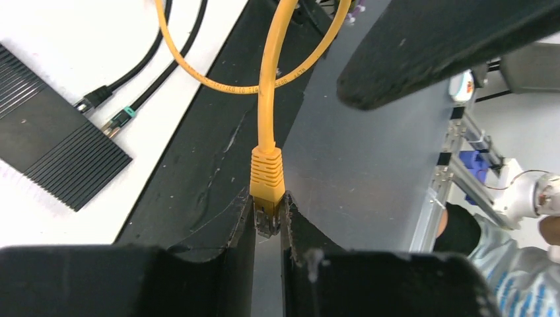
[request] With the black ribbed box @ 55,148 as the goal, is the required motion of the yellow plug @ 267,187 to the left or to the right in the image?
[reply] Left
[request] For grasp planning: is the width of the yellow plug more than 3 centimetres? Yes or no?
[reply] No
[request] The yellow plug is fixed in place. Closer to the camera or farther from it: which way does the black ribbed box @ 55,148 have to go to reach it?
[reply] Closer
